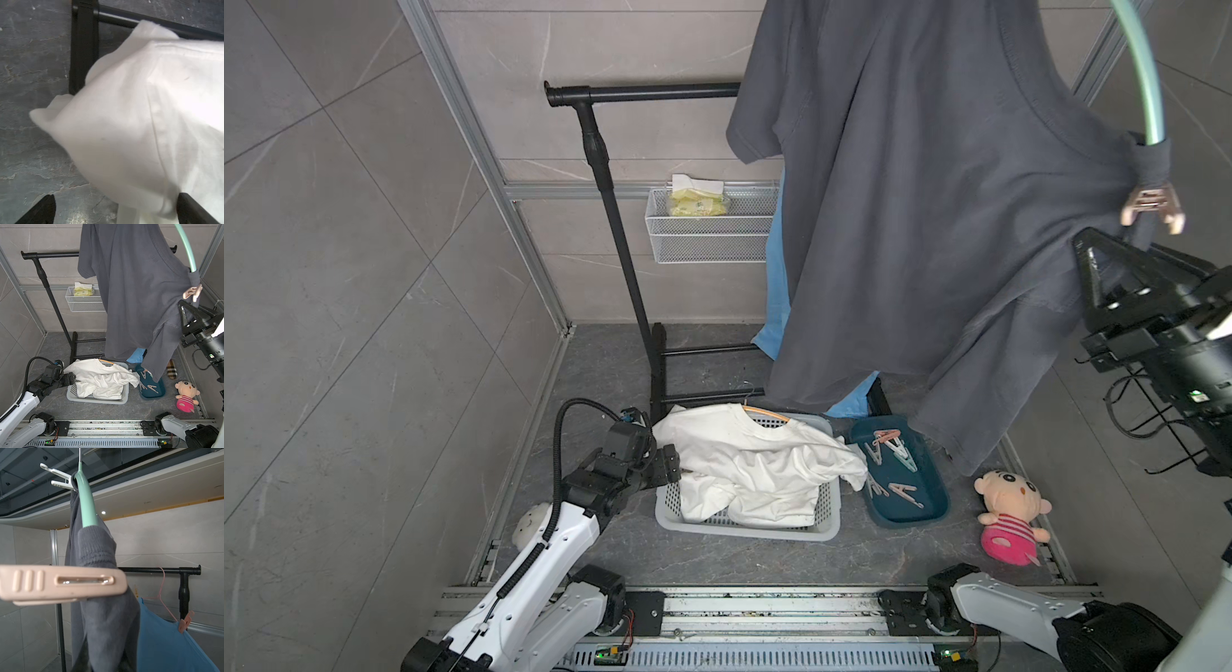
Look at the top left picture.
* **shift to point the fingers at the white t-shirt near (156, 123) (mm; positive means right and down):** (+27, -44)
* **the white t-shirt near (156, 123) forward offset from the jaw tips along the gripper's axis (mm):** 25
